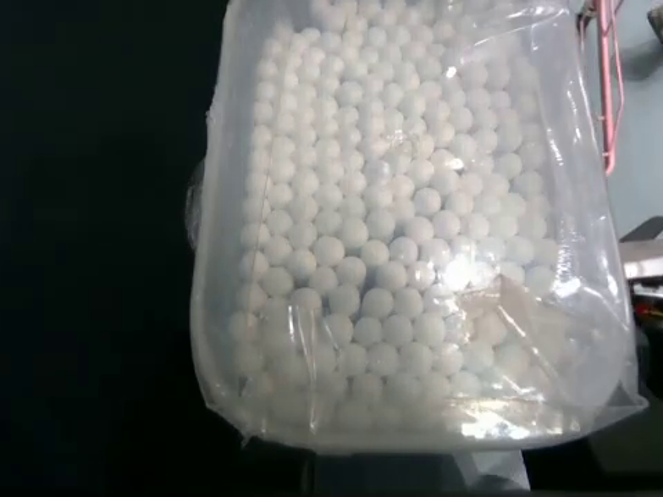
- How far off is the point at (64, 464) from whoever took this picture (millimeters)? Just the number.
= 176
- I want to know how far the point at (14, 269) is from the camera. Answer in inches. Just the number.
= 8
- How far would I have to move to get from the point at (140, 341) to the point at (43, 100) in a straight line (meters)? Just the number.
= 0.14
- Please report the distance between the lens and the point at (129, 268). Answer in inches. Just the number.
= 8
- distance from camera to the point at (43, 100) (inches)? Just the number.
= 9
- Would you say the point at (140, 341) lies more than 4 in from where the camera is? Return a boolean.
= true
